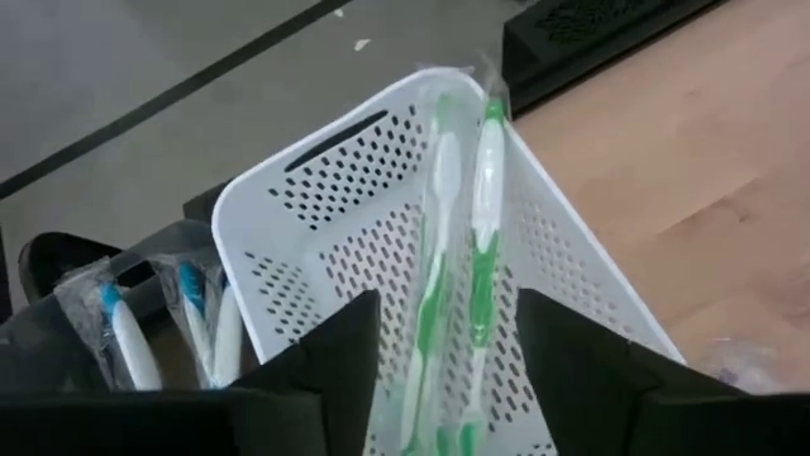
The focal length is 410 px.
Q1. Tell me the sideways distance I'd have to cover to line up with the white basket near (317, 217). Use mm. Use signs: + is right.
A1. -70

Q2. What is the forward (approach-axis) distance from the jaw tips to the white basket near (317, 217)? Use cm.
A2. 15.5

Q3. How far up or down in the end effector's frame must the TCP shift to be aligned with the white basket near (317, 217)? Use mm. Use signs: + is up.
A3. -26

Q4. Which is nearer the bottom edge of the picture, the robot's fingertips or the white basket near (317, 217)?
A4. the robot's fingertips

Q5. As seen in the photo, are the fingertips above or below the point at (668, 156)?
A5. below

